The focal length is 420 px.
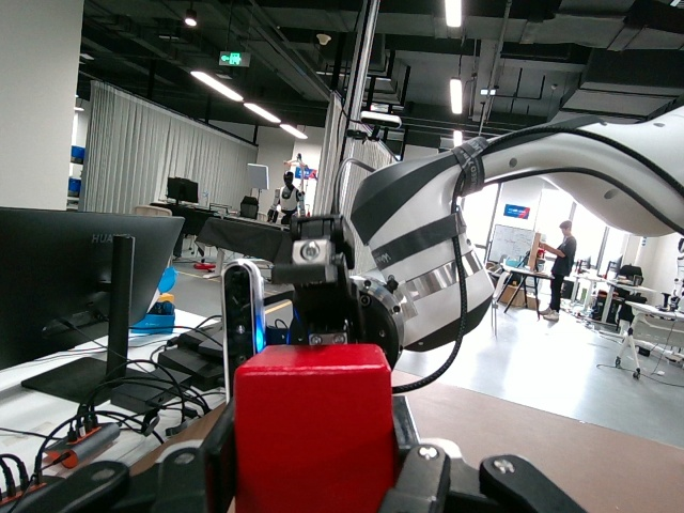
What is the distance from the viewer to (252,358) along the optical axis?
14.2 centimetres

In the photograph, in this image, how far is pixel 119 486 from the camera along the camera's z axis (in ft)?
0.351

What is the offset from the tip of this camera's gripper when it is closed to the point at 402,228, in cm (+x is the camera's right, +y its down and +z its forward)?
(6.4, -9.3, 22.6)

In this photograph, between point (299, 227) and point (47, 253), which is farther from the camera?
point (47, 253)

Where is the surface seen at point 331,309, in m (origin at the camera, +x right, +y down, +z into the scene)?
(-0.009, 0.031, 0.263)

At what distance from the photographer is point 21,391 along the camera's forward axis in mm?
821

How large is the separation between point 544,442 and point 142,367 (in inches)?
39.12

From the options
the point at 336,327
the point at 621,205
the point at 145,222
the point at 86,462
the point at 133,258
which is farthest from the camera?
the point at 145,222

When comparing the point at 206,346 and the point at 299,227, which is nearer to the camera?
the point at 299,227

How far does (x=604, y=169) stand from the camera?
36.0 cm

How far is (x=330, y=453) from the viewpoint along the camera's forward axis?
0.415ft

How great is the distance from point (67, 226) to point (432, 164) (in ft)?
2.318

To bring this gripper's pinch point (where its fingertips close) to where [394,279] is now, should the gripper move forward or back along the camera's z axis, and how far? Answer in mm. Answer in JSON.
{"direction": "forward", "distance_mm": 223}

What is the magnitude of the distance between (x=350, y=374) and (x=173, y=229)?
1.063 m

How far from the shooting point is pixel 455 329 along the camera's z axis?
390 mm

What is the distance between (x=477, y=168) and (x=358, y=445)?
1.075 feet

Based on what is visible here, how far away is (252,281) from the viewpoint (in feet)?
0.928

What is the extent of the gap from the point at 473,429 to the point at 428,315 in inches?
30.44

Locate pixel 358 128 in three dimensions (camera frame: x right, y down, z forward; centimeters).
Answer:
(3.9, -39.2, 122.6)

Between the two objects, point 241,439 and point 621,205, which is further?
point 621,205

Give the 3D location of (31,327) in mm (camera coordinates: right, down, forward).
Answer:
(-602, 127, 787)

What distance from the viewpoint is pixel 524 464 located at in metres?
0.105

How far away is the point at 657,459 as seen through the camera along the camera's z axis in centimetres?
103.2

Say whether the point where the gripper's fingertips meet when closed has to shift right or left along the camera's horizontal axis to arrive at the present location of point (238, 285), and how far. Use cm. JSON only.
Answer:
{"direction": "left", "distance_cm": 6.2}

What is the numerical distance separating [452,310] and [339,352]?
10.19 inches

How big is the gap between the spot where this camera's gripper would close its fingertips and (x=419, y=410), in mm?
986

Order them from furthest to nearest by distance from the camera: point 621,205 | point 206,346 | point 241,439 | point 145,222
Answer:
point 206,346, point 145,222, point 621,205, point 241,439
